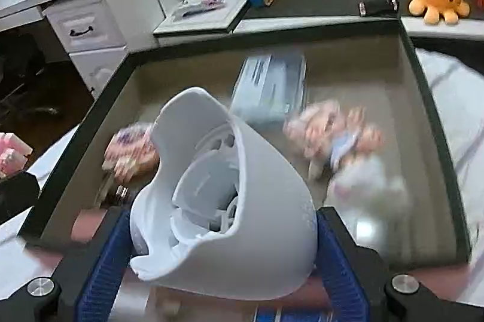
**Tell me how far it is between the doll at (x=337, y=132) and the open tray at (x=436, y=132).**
0.067 m

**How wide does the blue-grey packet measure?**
0.061 m

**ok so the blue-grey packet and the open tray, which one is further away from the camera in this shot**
The blue-grey packet

